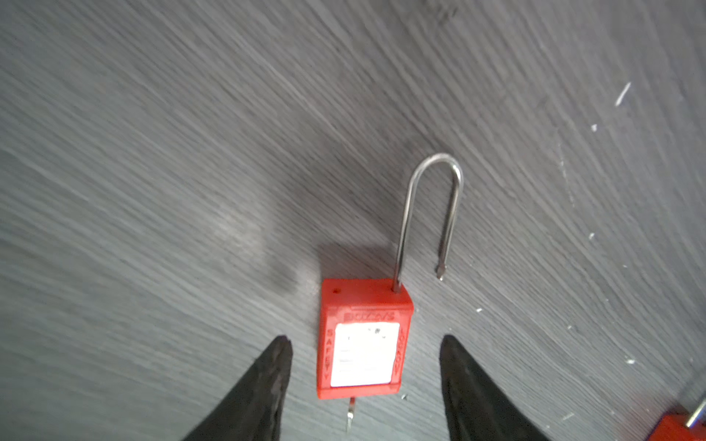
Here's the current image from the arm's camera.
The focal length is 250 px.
**Which one is deeper in the image, point 604,406 or point 216,413?**
point 604,406

**Point 250,177 and point 463,309: how much farther off is the second one? Answer in centimetres.**
3.8

**Estimate the distance between the camera and point 555,45. Answer in centimetres.**
10.4

